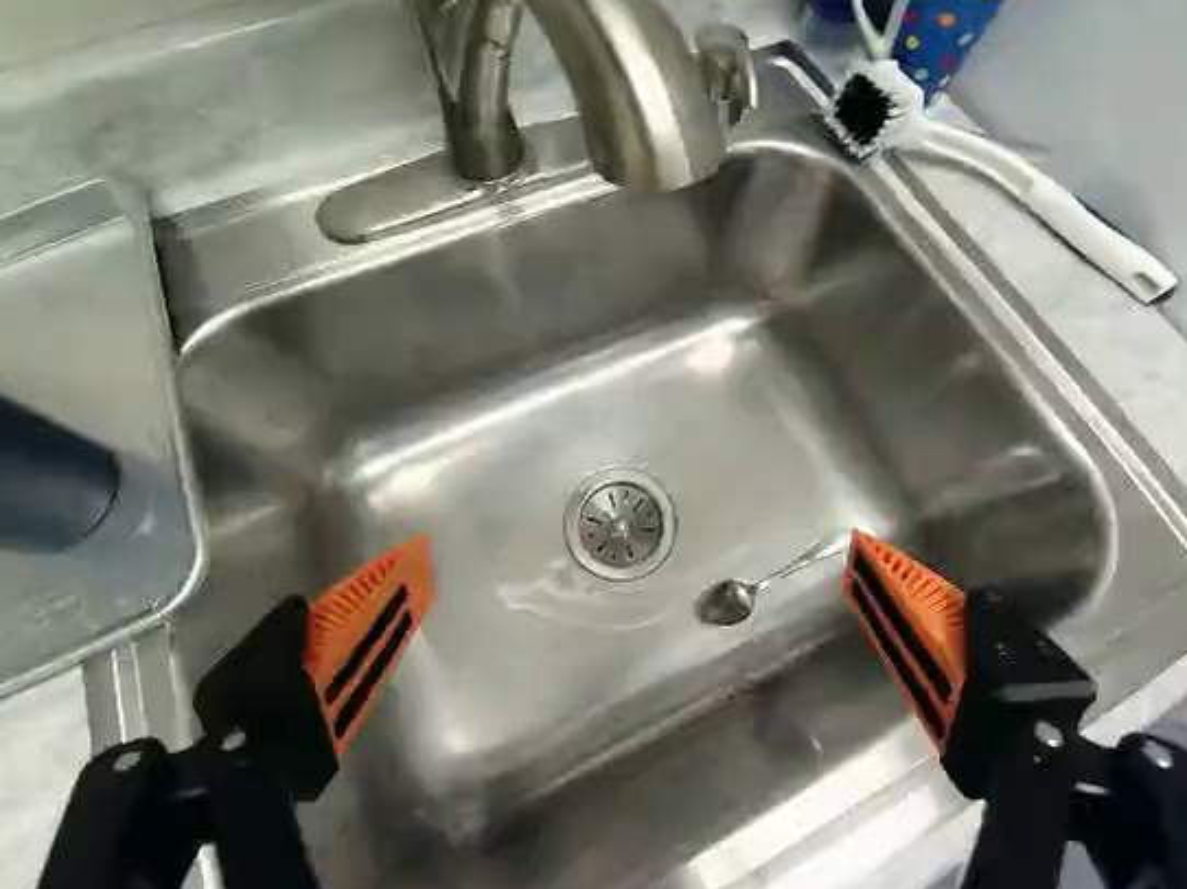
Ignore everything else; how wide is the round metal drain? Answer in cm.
10.3 centimetres.
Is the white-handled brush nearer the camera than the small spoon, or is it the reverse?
The white-handled brush.
